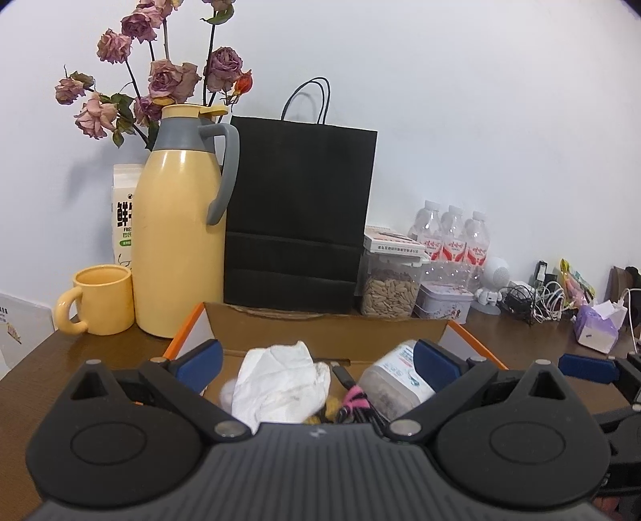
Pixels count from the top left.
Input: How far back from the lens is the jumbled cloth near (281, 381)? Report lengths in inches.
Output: 8.5 in.
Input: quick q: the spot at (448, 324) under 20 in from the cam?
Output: Yes.
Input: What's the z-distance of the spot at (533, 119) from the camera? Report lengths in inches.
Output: 22.5 in.
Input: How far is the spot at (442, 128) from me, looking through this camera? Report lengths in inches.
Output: 22.5 in.
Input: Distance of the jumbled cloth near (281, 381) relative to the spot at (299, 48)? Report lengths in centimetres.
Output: 61.3 cm.
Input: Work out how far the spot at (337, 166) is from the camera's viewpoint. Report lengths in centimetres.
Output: 47.3 cm.
